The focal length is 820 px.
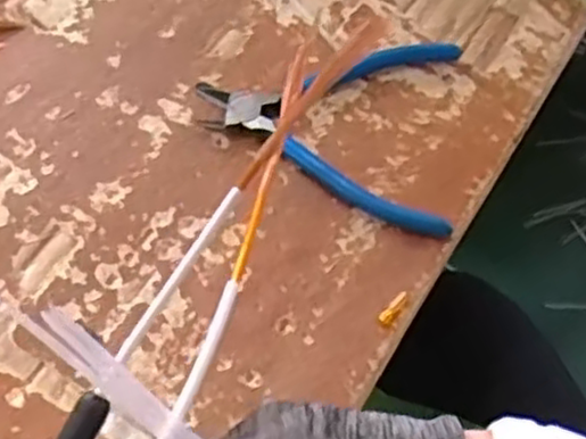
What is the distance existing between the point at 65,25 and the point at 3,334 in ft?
0.638

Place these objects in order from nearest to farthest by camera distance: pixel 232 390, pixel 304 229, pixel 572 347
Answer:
pixel 232 390, pixel 304 229, pixel 572 347

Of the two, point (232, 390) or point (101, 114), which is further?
point (101, 114)

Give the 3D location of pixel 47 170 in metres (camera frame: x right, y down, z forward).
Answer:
(-0.132, -0.027, 0.447)

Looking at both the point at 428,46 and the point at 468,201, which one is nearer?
the point at 468,201

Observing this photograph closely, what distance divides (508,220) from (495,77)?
2.700ft

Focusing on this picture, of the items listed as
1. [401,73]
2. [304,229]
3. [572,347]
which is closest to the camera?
[304,229]

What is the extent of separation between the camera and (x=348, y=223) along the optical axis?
0.425 m

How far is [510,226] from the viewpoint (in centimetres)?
125.3

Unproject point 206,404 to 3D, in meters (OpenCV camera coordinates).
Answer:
(-0.040, 0.086, 0.381)

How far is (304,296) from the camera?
40.6cm

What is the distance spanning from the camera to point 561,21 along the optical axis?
485 mm

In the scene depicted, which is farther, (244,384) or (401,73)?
(401,73)

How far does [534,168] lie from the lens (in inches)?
50.20

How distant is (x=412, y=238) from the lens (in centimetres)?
41.9

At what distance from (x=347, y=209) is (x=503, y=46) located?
0.145 meters

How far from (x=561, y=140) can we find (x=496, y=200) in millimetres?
150

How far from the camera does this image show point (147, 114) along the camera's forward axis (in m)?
0.461

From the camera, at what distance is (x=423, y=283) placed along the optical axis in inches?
16.11

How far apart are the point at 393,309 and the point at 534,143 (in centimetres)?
95.2

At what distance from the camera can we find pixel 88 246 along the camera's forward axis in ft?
1.395

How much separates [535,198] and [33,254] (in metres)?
0.979

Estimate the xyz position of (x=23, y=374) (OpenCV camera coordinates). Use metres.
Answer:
(-0.128, 0.074, 0.393)
